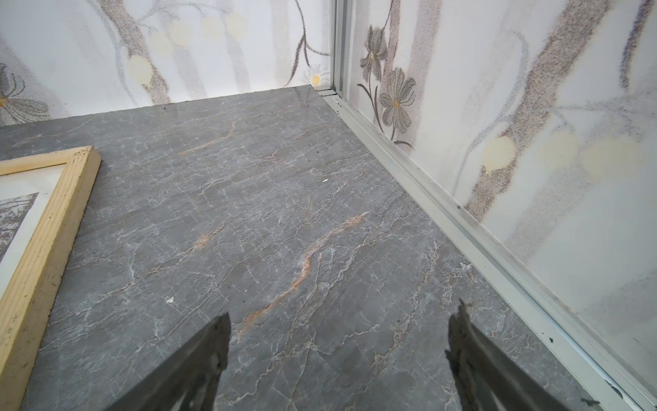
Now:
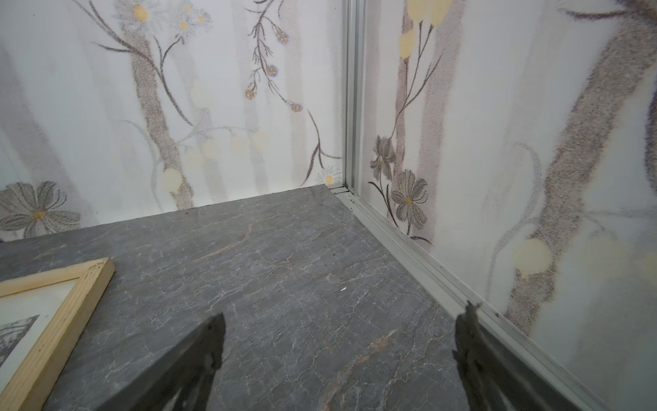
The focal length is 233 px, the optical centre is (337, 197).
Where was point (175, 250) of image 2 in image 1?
[159, 144]
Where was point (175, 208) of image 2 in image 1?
[150, 102]
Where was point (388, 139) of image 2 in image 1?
[381, 30]
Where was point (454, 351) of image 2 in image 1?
[415, 227]
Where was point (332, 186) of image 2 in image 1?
[319, 88]
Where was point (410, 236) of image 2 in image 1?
[393, 141]
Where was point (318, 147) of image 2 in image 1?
[304, 39]
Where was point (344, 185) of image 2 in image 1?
[332, 87]
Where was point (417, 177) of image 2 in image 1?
[406, 76]
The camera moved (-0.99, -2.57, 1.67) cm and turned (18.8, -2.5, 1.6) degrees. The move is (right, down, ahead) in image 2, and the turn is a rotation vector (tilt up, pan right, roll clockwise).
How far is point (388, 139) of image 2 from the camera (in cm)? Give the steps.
Match in image 1: (381, 30)
Lens distortion: small, but non-square pixels can throw off triangulation
Depth by eye ≈ 46.4 cm
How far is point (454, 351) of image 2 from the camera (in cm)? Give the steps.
Match in image 1: (415, 227)
Lens distortion: small, but non-square pixels can throw off triangulation
Depth by eye ≈ 22.4 cm
